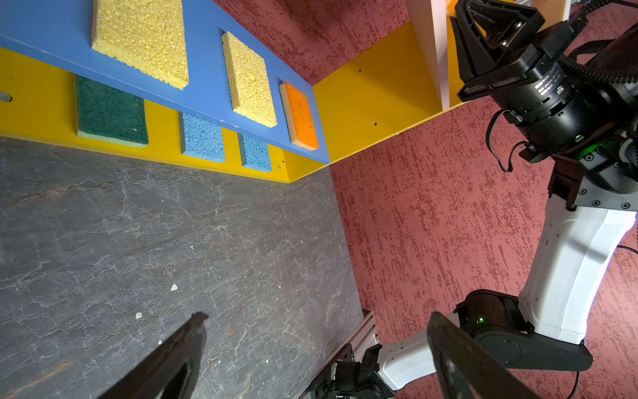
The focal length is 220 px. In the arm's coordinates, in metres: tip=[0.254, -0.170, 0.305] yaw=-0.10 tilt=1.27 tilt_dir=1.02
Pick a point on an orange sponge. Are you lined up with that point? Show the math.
Orange sponge: pixel (302, 132)
Going straight down, the gripper lands at: (83, 345)
Offset right in the picture ≈ 0.143 m
Offset up in the picture ≈ 0.324 m
Picture right, in the arm's axes = (cos(yaw), sin(yaw)) = (cos(-0.10), sin(-0.10)) = (0.995, -0.100)
Picture up, in the arm's axes = (-sin(yaw), cos(yaw)) = (0.100, 0.995)
Move = offset right × picture right + offset up × picture up = 0.143 × (0.995, -0.100) + 0.324 × (0.100, 0.995) = (0.175, 0.308) m
Goal = tip + move = (0.254, -0.170) + (0.175, 0.308) = (0.429, 0.138) m
Length of the move = √(0.175² + 0.308²) = 0.354 m
Lined up (within 0.02 m)? 0.354 ≥ 0.02, so no
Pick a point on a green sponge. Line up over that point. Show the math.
Green sponge: pixel (111, 118)
Going straight down, the gripper lands at: (83, 345)
Offset right in the picture ≈ -0.080 m, ignoring height (the point only appears right of the landing spot because of the viewpoint)
Offset up in the picture ≈ 0.232 m
Picture right, in the arm's axes = (cos(yaw), sin(yaw)) = (cos(-0.10), sin(-0.10)) = (0.995, -0.100)
Picture up, in the arm's axes = (-sin(yaw), cos(yaw)) = (0.100, 0.995)
Move = offset right × picture right + offset up × picture up = -0.080 × (0.995, -0.100) + 0.232 × (0.100, 0.995) = (-0.056, 0.239) m
Goal = tip + move = (0.254, -0.170) + (-0.056, 0.239) = (0.198, 0.069) m
Length of the move = √((-0.056)² + 0.239²) = 0.245 m
Already lined up (within 0.02 m)? 0.245 ≥ 0.02, so no
